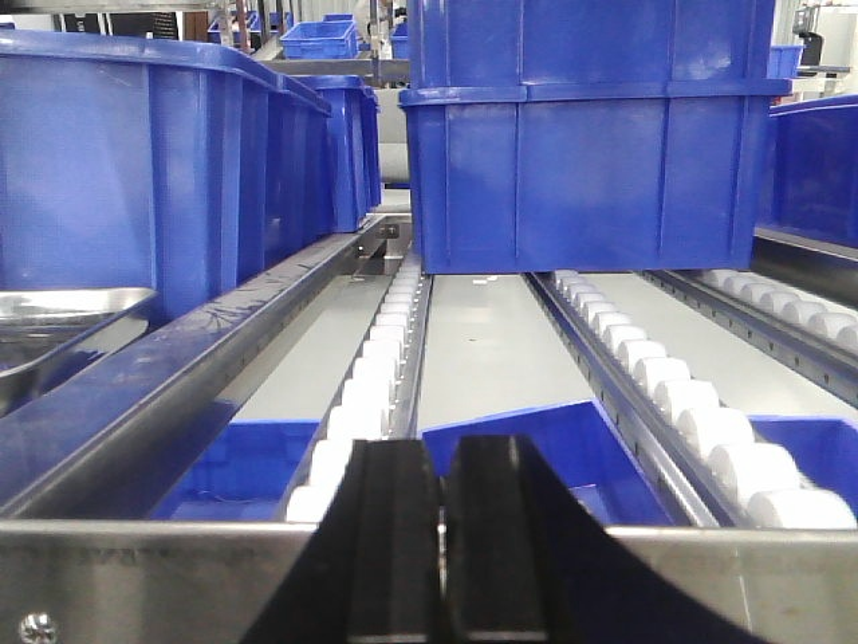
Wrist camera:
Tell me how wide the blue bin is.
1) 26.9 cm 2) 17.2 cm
2)
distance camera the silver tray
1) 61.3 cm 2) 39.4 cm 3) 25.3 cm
2)
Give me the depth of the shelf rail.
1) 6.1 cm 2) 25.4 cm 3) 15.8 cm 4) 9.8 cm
3)
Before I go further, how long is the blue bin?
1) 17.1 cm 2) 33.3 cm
2)
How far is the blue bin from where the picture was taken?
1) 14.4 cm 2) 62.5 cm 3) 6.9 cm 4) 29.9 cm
2)
